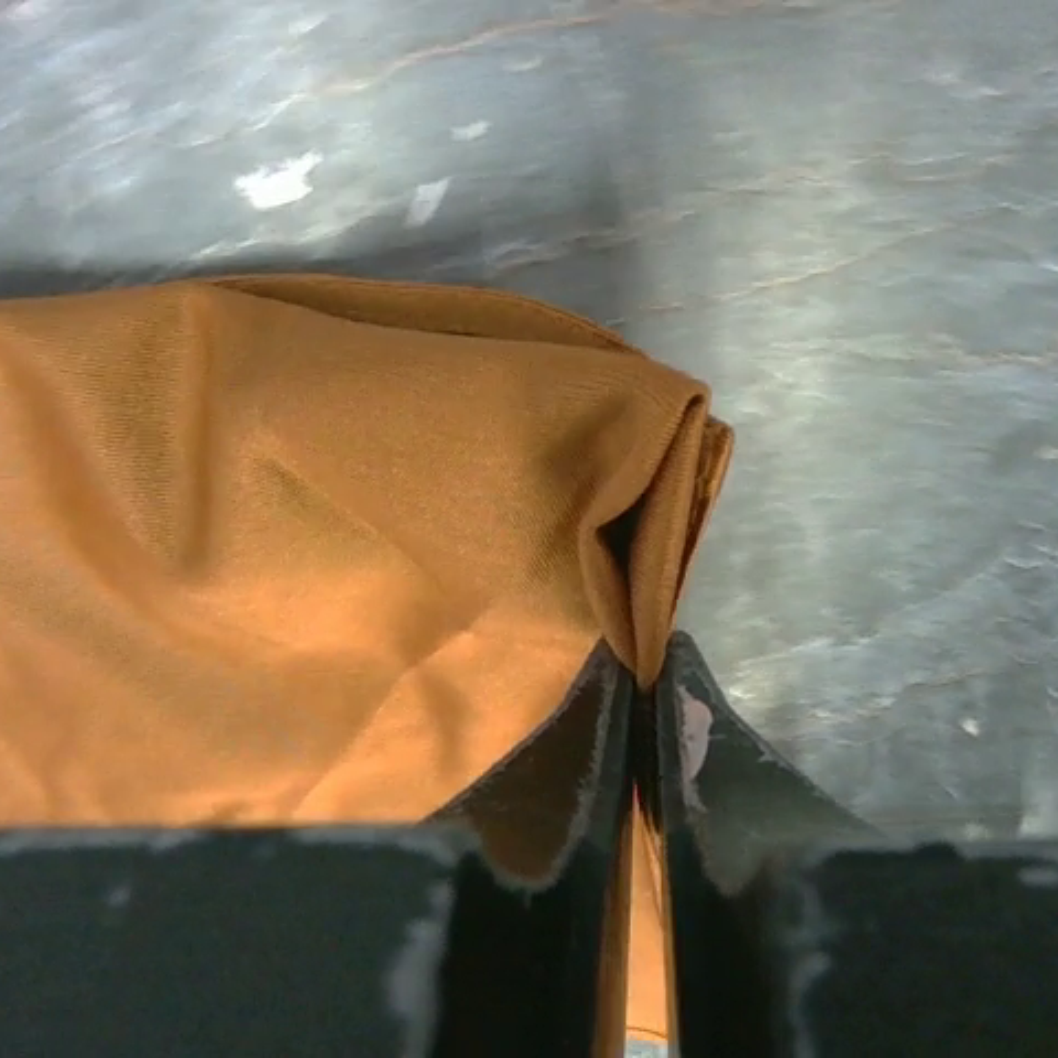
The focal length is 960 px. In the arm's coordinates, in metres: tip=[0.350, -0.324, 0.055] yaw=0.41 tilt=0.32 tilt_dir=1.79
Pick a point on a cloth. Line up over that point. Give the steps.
Cloth: pixel (184, 552)
Going straight down, the gripper lands at: (630, 512)
Gap right in the picture ≈ -0.078 m
Gap up in the picture ≈ 0.003 m
Picture right, in the arm's axes = (cos(yaw), sin(yaw)) = (cos(0.41), sin(0.41)) = (0.917, 0.399)
Picture up, in the arm's axes = (-sin(yaw), cos(yaw)) = (-0.399, 0.917)
Move = gap right · picture right + gap up · picture up = -0.078 · (0.917, 0.399) + 0.003 · (-0.399, 0.917) = (-0.073, -0.028) m
Goal = tip + move = (0.350, -0.324) + (-0.073, -0.028) = (0.277, -0.352) m
Distance to move = √((-0.073)² + (-0.028)²) = 0.078 m
Lined up already (within 0.02 m)? 0.078 ≥ 0.02, so no
